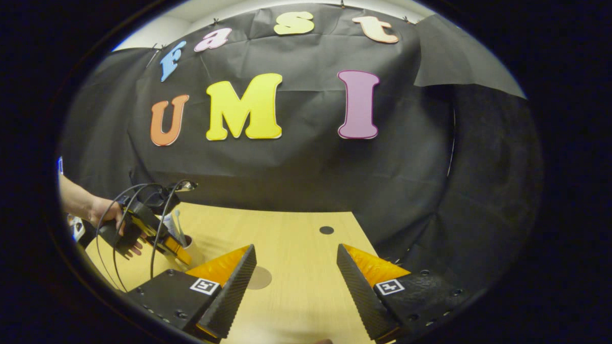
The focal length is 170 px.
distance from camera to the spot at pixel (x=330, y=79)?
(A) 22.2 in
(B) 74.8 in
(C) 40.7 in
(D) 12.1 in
(A)

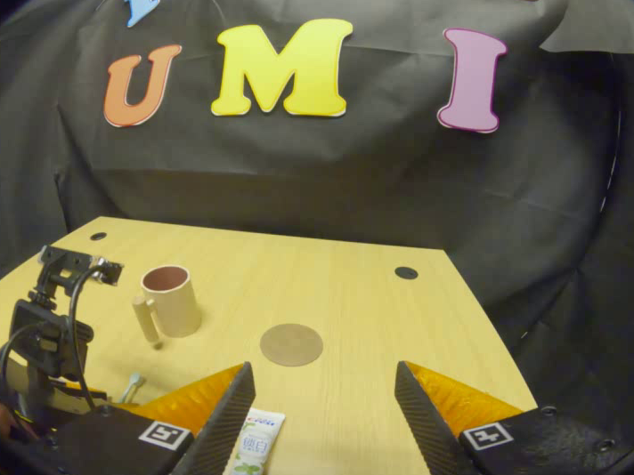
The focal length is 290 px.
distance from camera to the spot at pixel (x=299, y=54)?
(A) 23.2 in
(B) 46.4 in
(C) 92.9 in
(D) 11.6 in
(A)

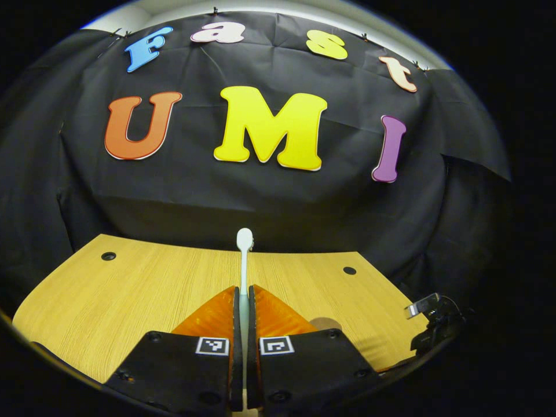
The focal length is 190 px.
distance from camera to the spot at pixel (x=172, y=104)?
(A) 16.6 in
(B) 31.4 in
(A)

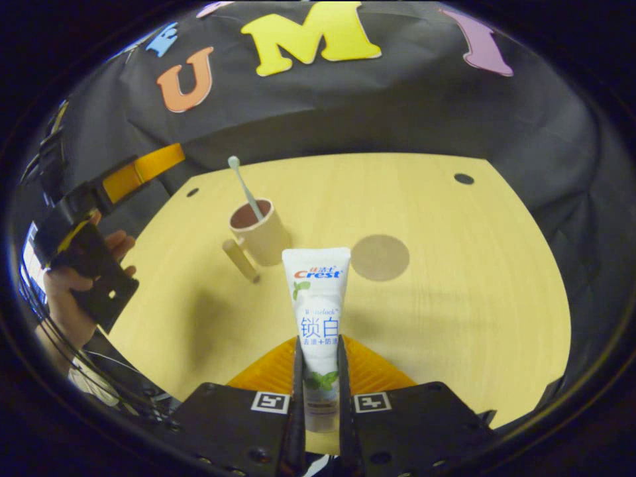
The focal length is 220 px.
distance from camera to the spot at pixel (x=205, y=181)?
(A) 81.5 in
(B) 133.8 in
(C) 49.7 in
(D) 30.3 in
(D)

